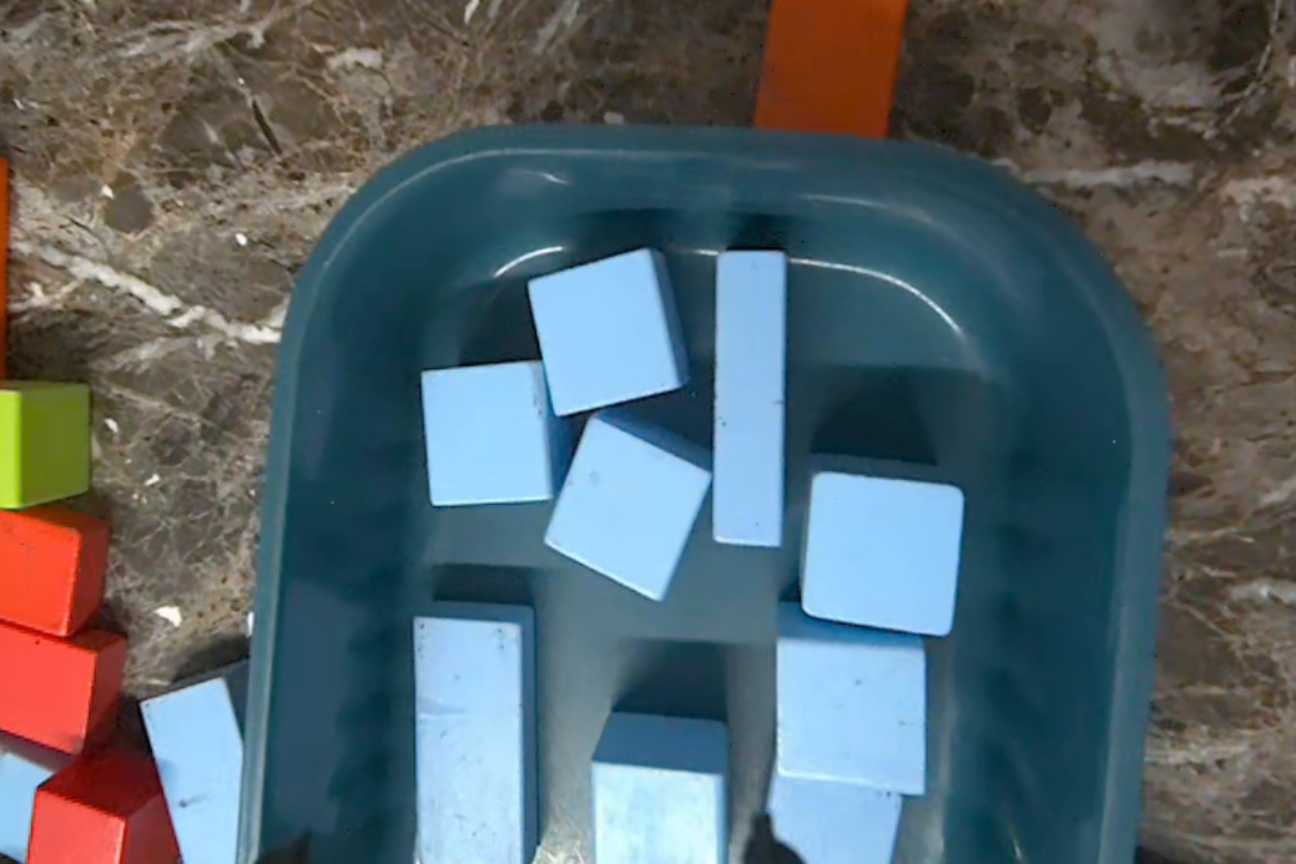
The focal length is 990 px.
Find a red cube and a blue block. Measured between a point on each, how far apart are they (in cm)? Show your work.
Red cube: pixel (104, 847), depth ≈ 26.5 cm
Blue block: pixel (606, 324), depth ≈ 22.6 cm
Difference in the image plane ≈ 18.4 cm
Depth difference = 26.5 - 22.6 = 3.9 cm
Distance = sqrt(difference in the image plane^2 + depth difference^2) = sqrt(18.4^2 + 3.9^2) = 18.8 cm
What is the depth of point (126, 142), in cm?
29.3
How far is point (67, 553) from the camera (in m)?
0.283
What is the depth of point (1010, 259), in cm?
19.0
